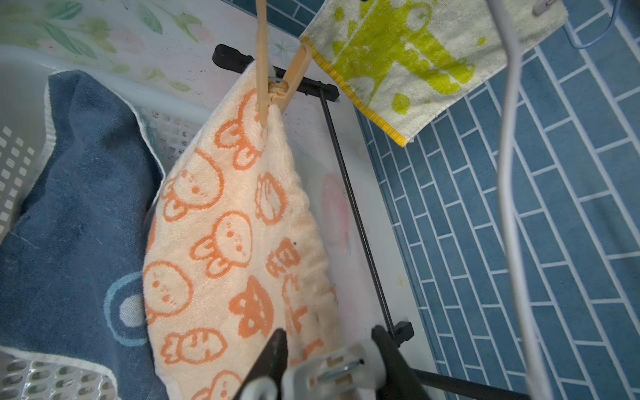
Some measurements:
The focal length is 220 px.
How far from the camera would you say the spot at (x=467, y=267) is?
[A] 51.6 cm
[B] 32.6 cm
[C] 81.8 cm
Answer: A
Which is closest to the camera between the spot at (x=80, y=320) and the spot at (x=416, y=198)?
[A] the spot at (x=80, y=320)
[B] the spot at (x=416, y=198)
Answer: A
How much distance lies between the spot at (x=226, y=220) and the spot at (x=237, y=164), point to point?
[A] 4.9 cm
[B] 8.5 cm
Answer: A
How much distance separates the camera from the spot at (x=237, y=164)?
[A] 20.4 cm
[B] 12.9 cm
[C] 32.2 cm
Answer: A
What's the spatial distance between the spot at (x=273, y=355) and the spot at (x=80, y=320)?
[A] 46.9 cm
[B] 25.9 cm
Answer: B
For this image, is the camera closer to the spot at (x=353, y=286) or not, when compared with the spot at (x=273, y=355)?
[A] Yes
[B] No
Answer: B
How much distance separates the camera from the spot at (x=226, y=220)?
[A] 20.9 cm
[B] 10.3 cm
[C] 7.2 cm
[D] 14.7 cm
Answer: A
